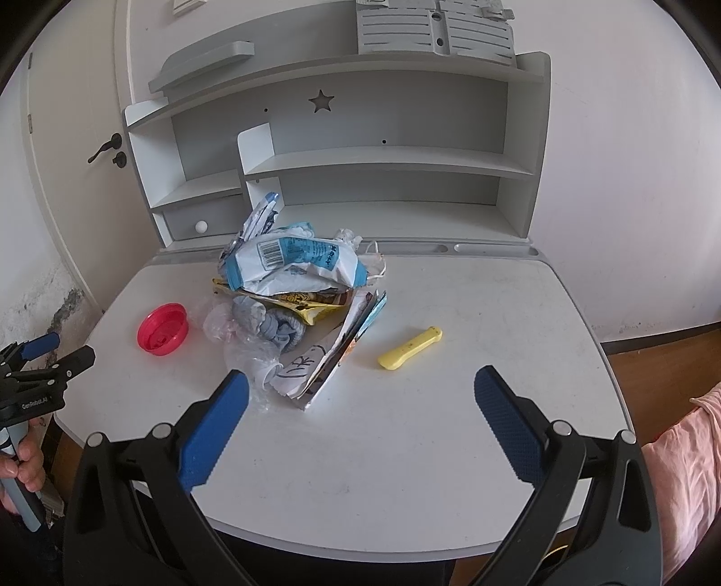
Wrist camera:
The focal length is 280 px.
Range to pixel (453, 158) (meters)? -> 0.405 meters, roughly.
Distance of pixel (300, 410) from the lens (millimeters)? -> The camera is 238 millimeters from pixel (300, 410).
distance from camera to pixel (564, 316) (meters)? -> 0.296 meters.
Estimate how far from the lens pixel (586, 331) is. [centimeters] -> 27.2 centimeters, roughly.
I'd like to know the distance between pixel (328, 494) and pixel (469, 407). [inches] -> It's about 5.7 inches.
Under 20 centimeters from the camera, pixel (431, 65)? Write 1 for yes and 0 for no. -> 0
